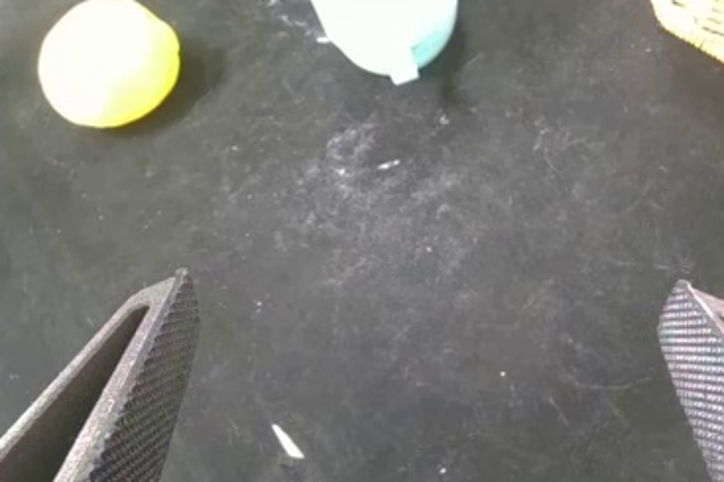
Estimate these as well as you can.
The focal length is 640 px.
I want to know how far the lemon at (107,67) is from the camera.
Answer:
361 mm
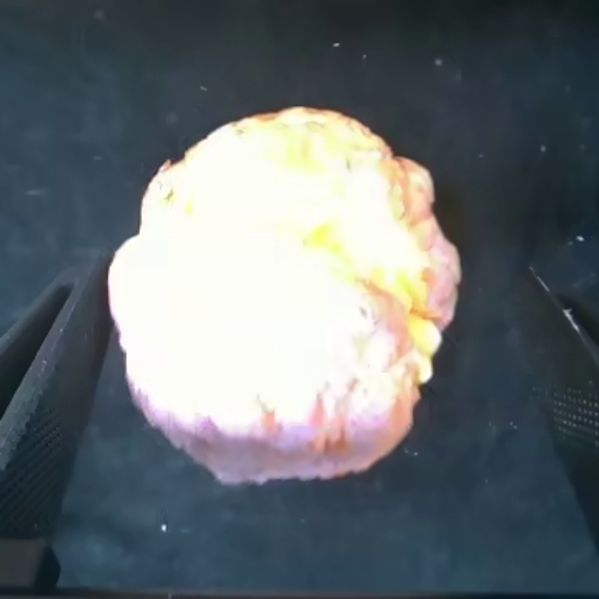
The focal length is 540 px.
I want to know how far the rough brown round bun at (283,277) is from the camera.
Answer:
89 mm
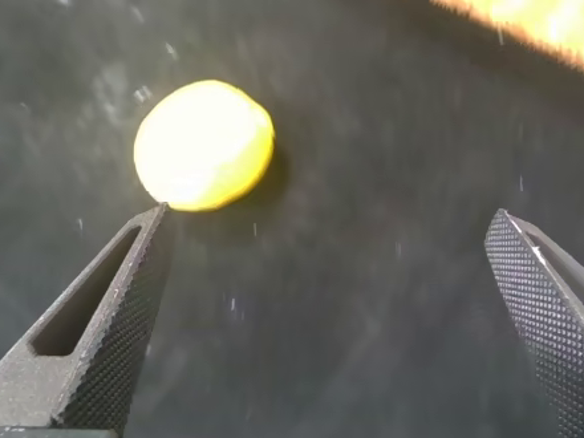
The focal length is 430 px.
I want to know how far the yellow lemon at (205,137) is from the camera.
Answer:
235 mm
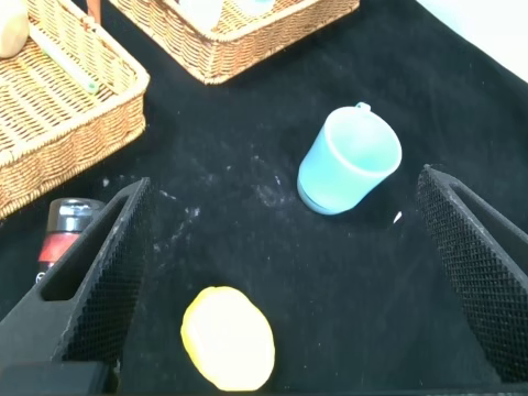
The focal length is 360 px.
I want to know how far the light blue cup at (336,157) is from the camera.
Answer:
317 mm
